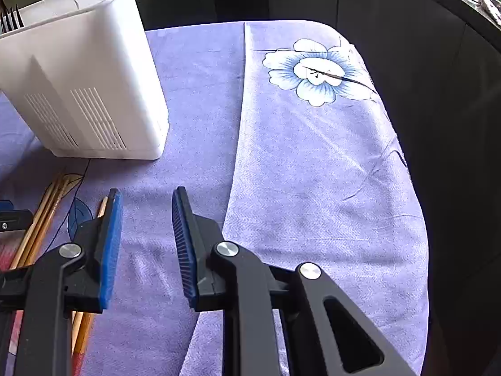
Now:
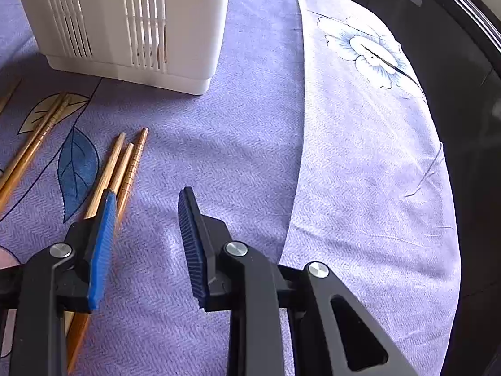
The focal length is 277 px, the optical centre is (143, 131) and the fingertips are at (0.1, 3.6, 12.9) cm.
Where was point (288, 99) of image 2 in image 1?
[225, 145]
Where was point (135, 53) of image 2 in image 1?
[103, 141]
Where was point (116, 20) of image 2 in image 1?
[84, 125]
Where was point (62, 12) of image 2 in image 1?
[50, 122]
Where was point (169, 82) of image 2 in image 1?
[133, 155]
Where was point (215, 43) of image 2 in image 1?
[151, 126]
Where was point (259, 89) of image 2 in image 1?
[203, 142]
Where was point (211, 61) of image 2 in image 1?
[154, 137]
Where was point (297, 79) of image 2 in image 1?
[235, 126]
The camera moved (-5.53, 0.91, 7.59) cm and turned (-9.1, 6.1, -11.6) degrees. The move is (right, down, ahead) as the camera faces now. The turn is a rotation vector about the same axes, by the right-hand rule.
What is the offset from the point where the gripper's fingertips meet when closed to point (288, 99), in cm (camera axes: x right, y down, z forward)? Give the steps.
Match in image 1: (225, 145)
Lens distortion: too large to triangulate
Depth ≈ 18.1 cm
Right of the camera ≈ 10.5 cm
Down from the camera ≈ -2.4 cm
From the fingertips = (right, down, depth) - fingertips = (10.5, -2.4, 18.1) - (0.1, 3.6, 12.9) = (10.4, -6.0, 5.2) cm
Is that point where the fingertips would close? no
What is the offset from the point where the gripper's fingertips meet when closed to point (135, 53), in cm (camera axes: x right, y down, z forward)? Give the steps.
Match in image 1: (103, 141)
Lens distortion: small
With the camera's turn undone = (103, 141) rotated by (9.1, -6.1, 11.6) degrees = (75, 85)
Shift in x = 75 - 135 = -60 px
Pixels from centre = 75 - 143 = -68 px
Depth = (focal length * move right - pixels from centre * move ahead) / shift = (277 * (-5.53) - (-68) * 7.59) / (-60) = (-1531.81 - (-516.12)) / (-60) = -1015.69 / (-60) = 16.9 cm
Right of the camera ≈ -0.5 cm
Down from the camera ≈ -4.9 cm
From the fingertips = (right, down, depth) - fingertips = (-0.5, -4.9, 16.9) - (0.1, 3.6, 12.9) = (-0.6, -8.5, 4.0) cm
Is that point where the fingertips would close? no
